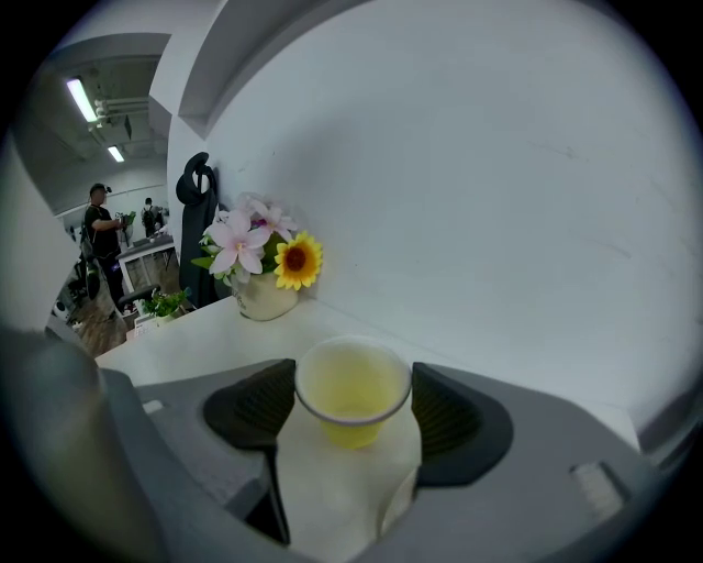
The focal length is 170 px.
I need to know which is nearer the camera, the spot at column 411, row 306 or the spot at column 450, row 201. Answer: spot at column 450, row 201
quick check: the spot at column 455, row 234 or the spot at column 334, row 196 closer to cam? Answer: spot at column 455, row 234
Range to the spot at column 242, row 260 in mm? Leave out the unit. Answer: 164
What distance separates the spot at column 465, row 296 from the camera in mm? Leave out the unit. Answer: 165
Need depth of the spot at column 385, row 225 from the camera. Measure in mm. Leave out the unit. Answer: 195
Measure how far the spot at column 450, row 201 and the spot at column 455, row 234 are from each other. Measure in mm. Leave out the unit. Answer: 34
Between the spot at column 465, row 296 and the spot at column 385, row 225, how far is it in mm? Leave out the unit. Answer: 124
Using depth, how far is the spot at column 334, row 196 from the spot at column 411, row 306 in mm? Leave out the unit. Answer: 185
